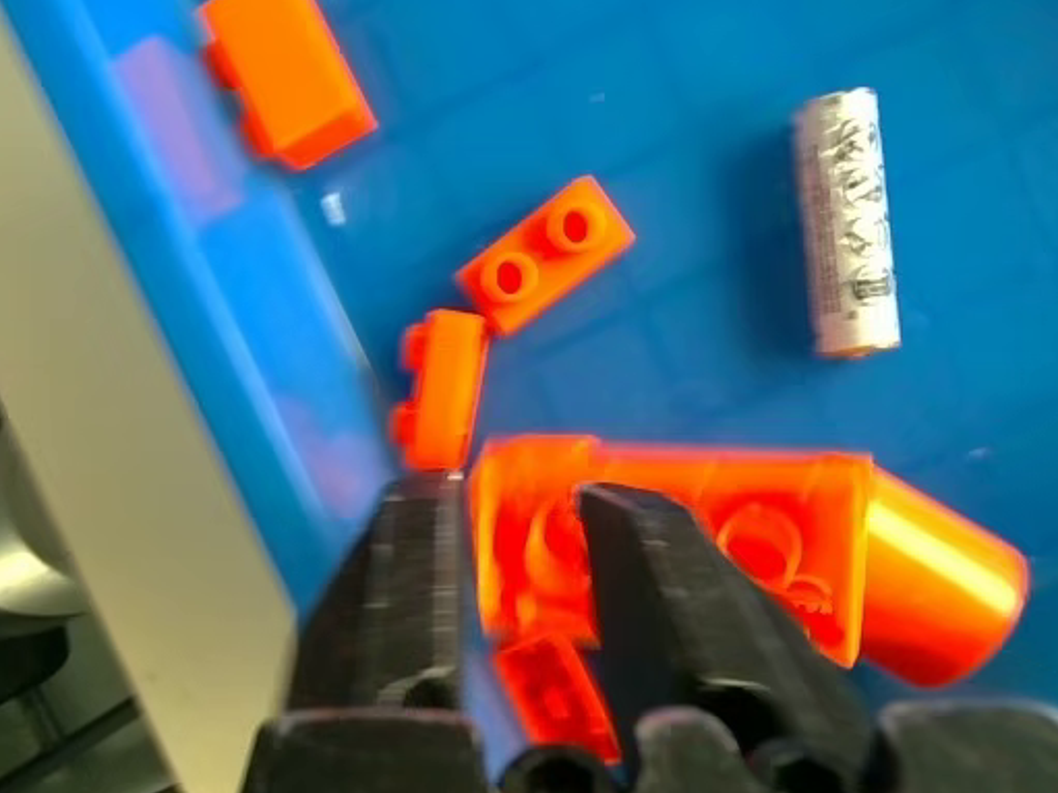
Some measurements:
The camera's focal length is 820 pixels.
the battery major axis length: 4.9 cm
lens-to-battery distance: 15.1 cm
